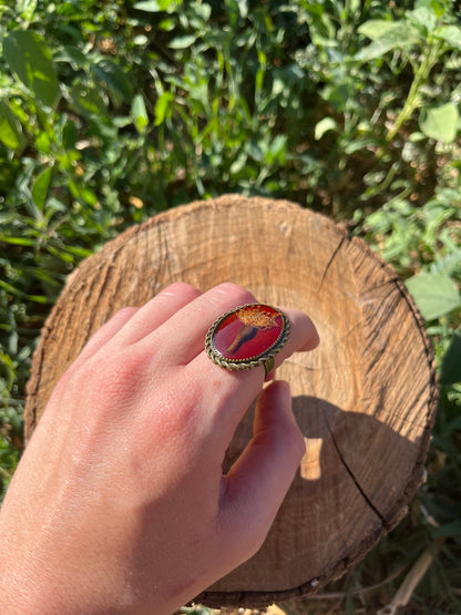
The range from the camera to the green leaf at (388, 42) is 77.3 centimeters.
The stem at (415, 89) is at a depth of 88.2 centimeters.
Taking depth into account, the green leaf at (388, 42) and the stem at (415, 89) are 12.2 centimeters apart.
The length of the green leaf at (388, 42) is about 6.4 centimeters.
